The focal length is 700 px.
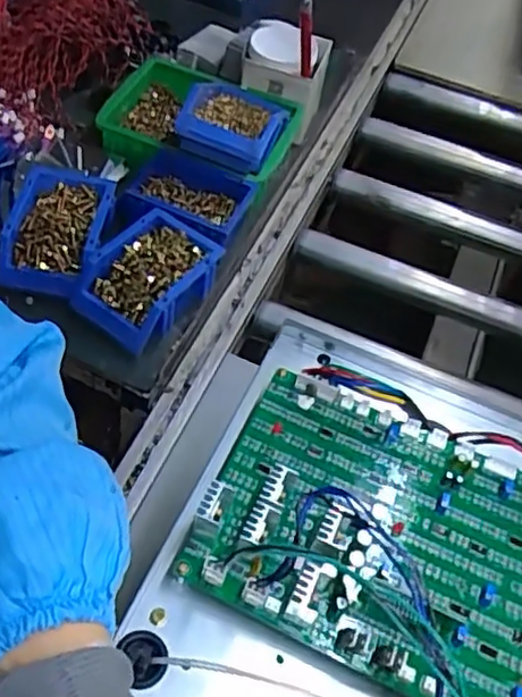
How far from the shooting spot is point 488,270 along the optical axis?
1087 mm

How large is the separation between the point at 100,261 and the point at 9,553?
1.755ft

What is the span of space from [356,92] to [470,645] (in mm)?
915

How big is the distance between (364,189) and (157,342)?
1.430 feet

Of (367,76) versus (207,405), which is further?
(367,76)

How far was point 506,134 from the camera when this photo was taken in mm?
1180

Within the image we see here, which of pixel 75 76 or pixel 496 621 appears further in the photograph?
pixel 75 76

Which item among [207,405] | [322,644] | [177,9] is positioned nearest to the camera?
[322,644]

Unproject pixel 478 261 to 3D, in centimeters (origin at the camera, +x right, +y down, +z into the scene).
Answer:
(32.3, -13.0, 108.2)

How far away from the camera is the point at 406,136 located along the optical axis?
3.662 ft

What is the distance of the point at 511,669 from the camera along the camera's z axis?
39.8 centimetres

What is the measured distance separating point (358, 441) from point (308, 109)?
0.651 meters

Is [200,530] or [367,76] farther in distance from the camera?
[367,76]

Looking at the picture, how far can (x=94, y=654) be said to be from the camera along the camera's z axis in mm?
258

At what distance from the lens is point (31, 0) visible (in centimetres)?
97.2

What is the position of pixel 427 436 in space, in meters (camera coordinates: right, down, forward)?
(0.109, 0.058, 0.475)

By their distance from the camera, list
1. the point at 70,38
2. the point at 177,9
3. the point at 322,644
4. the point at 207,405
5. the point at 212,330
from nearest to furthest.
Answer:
the point at 322,644
the point at 207,405
the point at 212,330
the point at 70,38
the point at 177,9

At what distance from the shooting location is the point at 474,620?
1.348ft

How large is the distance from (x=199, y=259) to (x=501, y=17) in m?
0.906

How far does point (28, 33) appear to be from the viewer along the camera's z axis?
0.900m

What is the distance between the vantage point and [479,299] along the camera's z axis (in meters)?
0.946

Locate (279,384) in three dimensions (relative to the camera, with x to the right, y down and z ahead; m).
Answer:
(0.012, 0.025, 0.486)

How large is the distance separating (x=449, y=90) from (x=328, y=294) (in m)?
0.434
